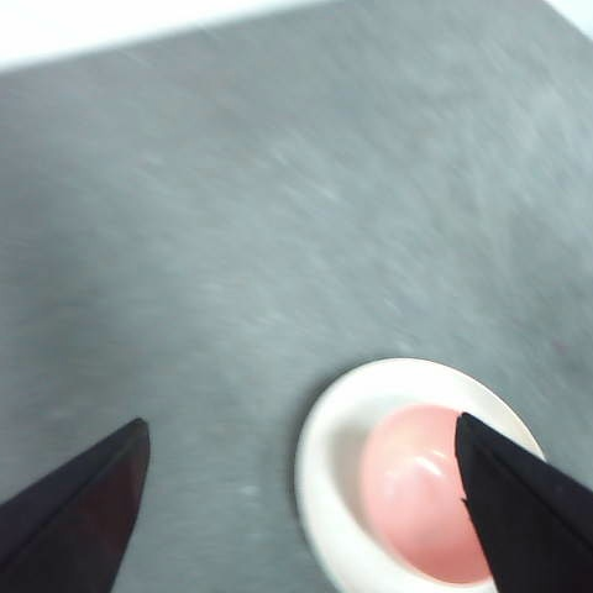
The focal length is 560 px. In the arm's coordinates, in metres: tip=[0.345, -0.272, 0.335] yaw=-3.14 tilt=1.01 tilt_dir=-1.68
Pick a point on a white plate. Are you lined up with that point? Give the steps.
White plate: pixel (378, 388)
Where the gripper would land, going straight down: below the image
Error right in the image ≈ 0.112 m
Error up in the image ≈ 0.169 m
Image right, in the arm's axes = (cos(yaw), sin(yaw)) = (cos(-3.14), sin(-3.14)) = (-1.000, -0.002)
Image up, in the arm's axes = (-sin(yaw), cos(yaw)) = (0.002, -1.000)
Move = error right × image right + error up × image up = 0.112 × (-1.000, -0.002) + 0.169 × (0.002, -1.000) = (-0.112, -0.169) m
Target = tip + move = (0.345, -0.272) + (-0.112, -0.169) = (0.233, -0.441) m
Length of the move = √((-0.112)² + (-0.169)²) = 0.203 m
Lined up (within 0.02 m)? 0.203 ≥ 0.02, so no
